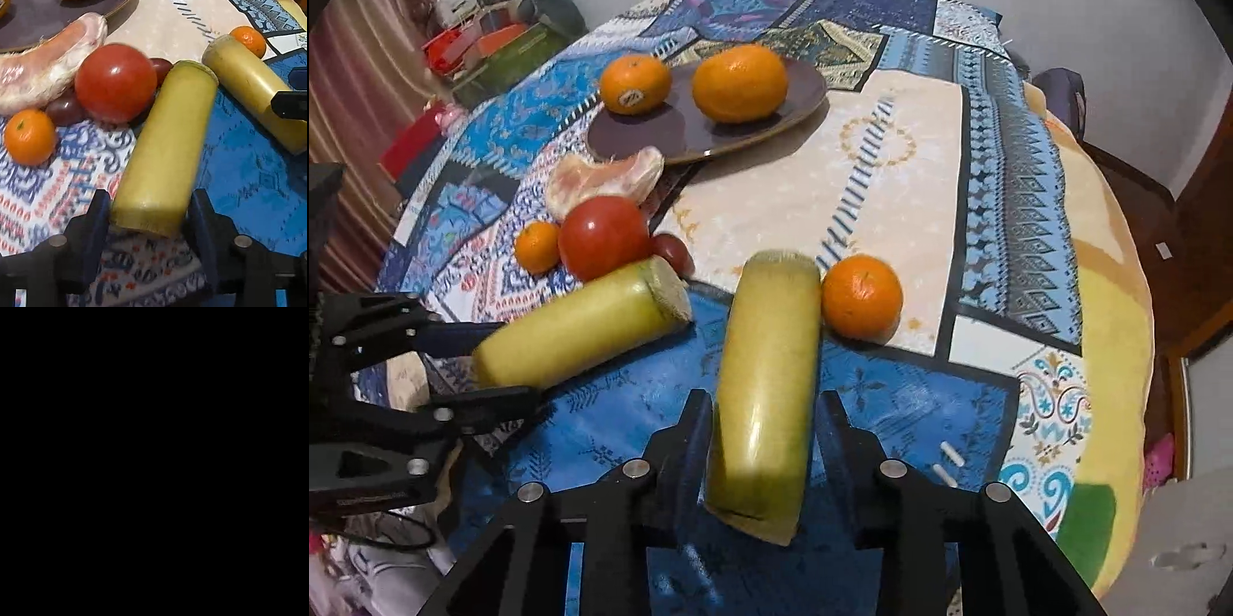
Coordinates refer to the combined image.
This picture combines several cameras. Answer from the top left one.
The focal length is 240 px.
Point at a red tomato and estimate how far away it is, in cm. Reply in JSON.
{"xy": [115, 82], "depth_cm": 12.3}
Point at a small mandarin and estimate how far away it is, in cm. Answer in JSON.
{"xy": [29, 137], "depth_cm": 12.2}
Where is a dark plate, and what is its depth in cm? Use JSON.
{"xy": [35, 12], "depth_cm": 19.6}
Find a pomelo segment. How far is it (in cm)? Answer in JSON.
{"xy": [35, 78], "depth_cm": 13.8}
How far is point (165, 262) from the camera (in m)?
0.110
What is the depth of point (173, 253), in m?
0.114
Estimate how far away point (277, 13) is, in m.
0.247
